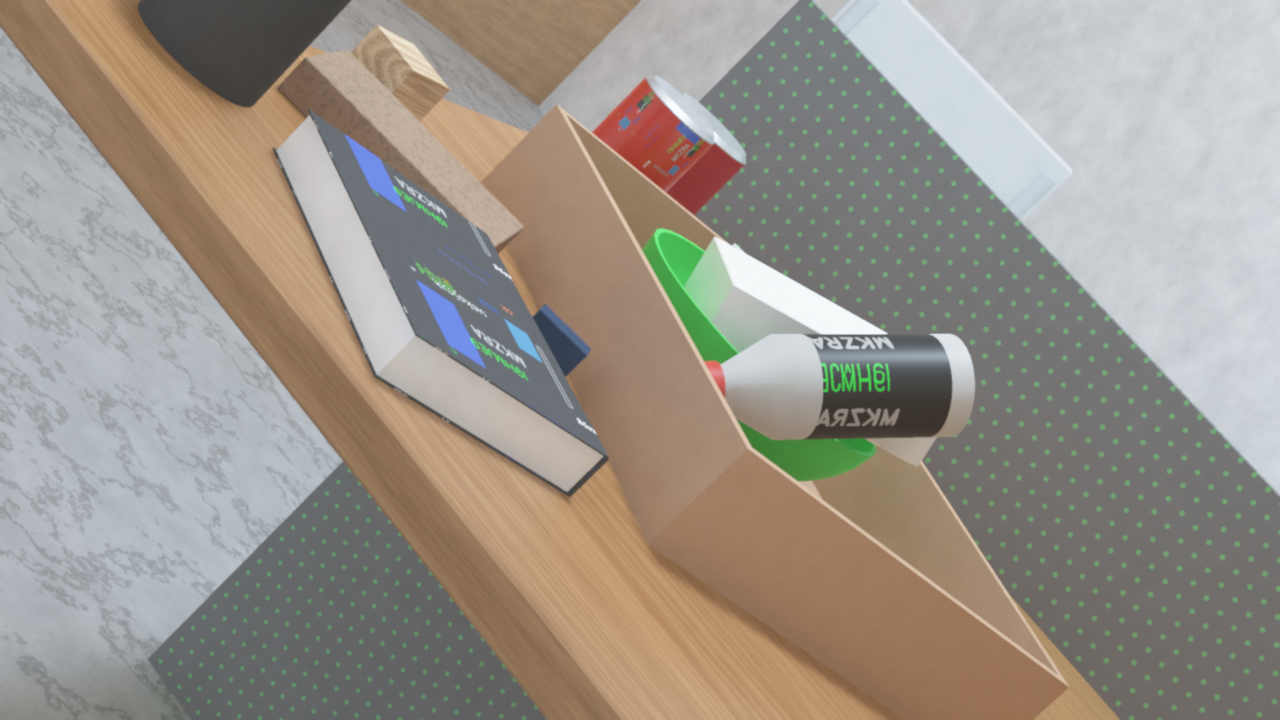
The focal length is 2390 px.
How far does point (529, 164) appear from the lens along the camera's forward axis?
1.552m

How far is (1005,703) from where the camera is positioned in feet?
4.626

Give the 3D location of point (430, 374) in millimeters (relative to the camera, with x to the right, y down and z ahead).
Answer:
(-100, 7, 1145)

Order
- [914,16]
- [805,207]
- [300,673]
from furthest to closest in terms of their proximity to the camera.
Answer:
[914,16], [300,673], [805,207]

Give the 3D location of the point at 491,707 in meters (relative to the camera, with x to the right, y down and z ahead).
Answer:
(-0.129, 0.301, 2.071)

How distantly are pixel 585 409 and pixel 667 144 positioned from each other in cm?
31.5

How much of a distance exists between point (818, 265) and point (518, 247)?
0.533 m

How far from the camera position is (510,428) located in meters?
1.183

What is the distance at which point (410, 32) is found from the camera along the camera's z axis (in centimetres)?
515.5

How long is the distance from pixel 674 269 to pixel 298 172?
0.379 metres

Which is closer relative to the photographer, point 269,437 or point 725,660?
point 725,660

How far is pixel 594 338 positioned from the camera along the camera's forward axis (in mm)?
1398

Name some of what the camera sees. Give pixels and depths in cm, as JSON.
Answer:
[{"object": "box", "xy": [394, 137], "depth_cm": 139.1}]

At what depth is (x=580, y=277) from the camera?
144.2 cm

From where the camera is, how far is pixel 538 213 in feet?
4.964

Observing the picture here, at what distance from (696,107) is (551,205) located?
11.93 inches

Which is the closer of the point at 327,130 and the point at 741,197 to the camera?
the point at 327,130

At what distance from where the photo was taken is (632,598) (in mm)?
1177
